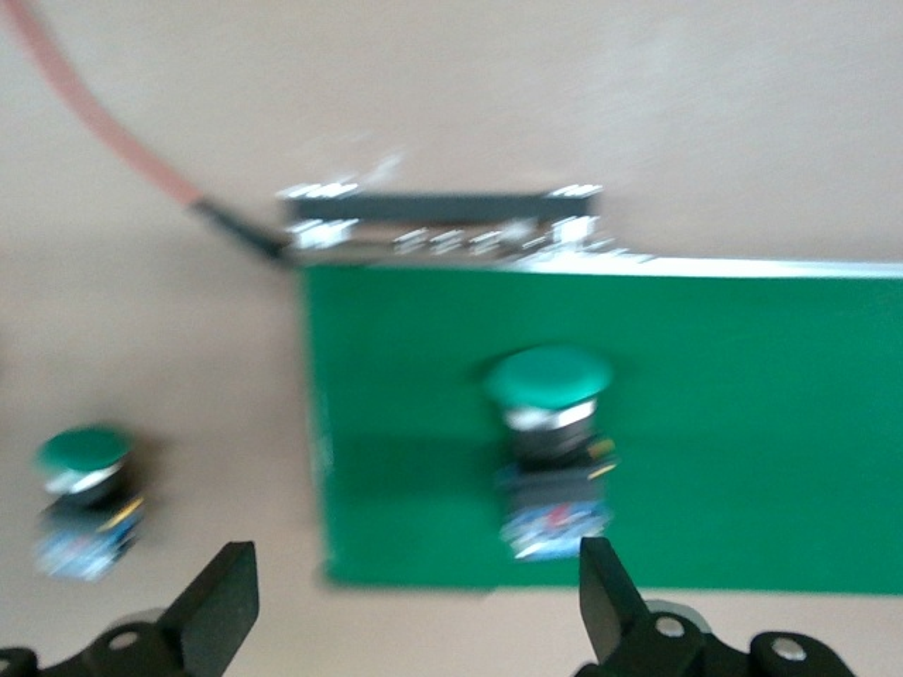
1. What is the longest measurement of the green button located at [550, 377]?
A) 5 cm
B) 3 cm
A)
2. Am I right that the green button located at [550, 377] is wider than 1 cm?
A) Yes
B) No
A)
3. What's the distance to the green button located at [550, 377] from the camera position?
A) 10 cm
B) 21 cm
B)
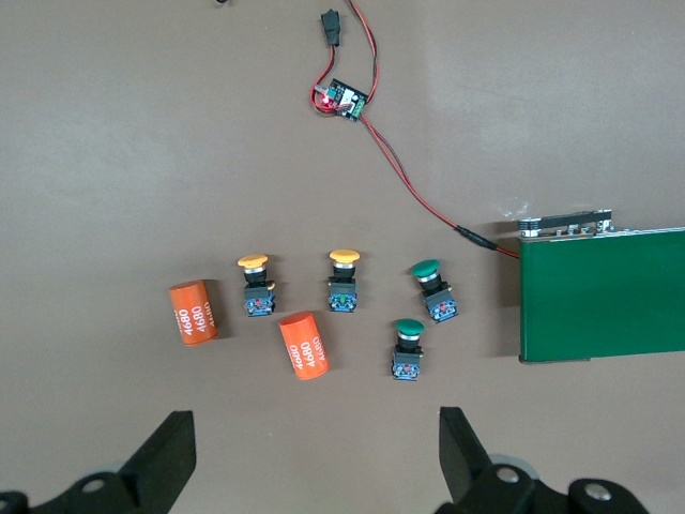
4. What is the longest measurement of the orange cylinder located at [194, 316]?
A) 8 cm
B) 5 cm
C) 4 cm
A)
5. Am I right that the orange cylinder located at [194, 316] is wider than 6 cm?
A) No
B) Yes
A)
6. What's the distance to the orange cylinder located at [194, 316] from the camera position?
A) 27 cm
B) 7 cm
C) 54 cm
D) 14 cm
C)
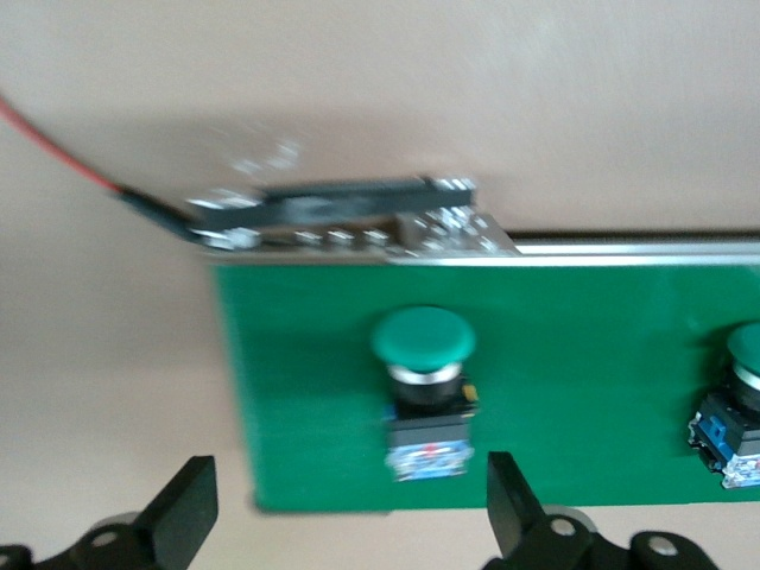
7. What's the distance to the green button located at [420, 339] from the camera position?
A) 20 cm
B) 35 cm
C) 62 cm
A)
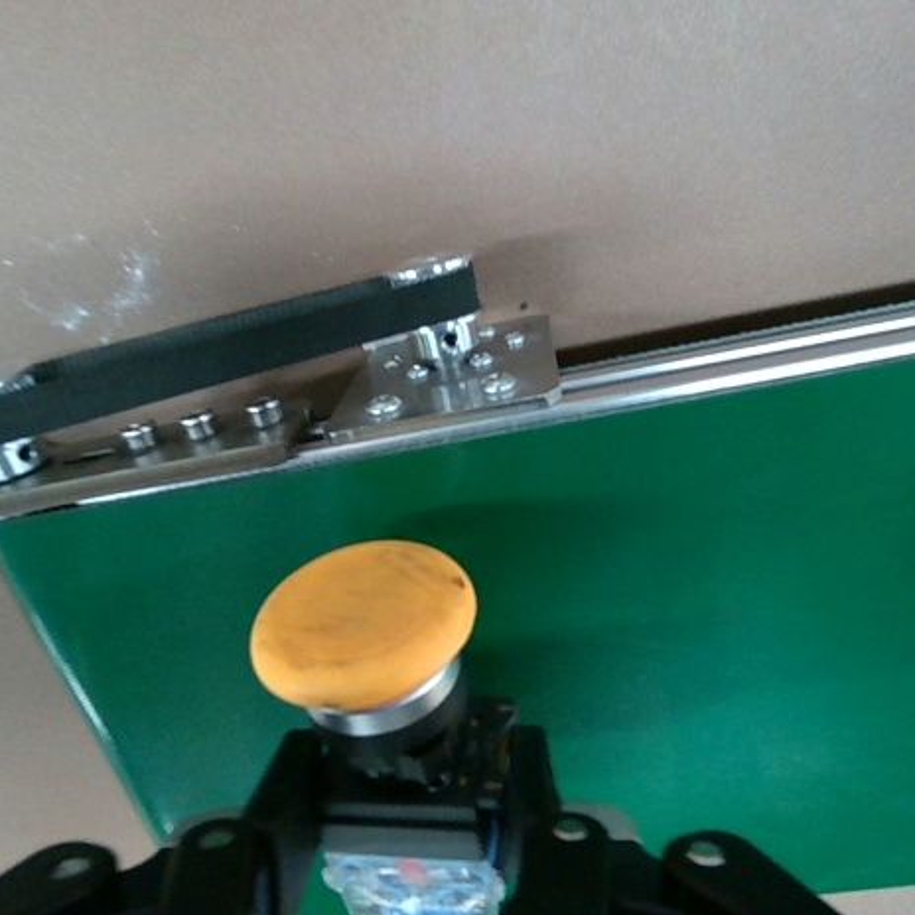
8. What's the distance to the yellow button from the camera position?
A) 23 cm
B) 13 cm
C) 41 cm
B)
